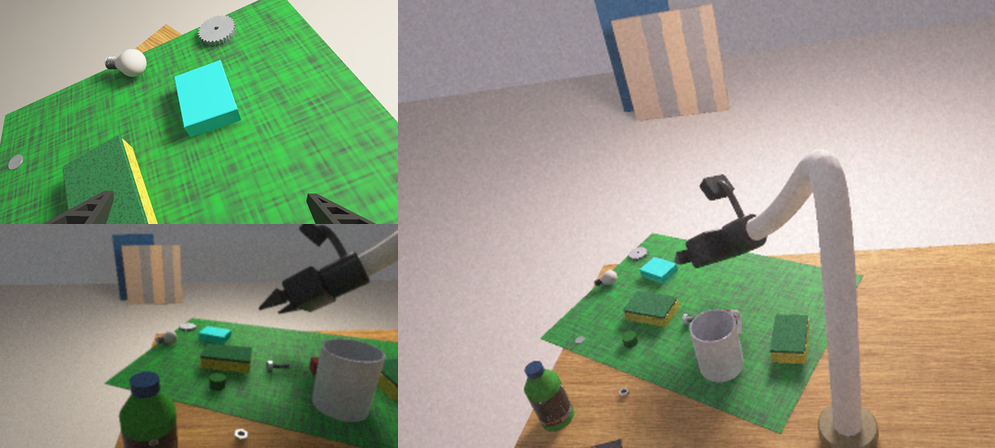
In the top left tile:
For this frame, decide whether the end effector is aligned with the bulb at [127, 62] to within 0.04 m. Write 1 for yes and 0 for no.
0
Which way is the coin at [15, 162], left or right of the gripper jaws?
Left!
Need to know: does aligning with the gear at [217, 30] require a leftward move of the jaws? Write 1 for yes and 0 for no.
0
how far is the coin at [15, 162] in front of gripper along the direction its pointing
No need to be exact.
18 cm.
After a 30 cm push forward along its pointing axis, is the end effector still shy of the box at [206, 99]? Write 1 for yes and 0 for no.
0
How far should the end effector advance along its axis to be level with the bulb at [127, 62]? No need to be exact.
Close to 21 cm.
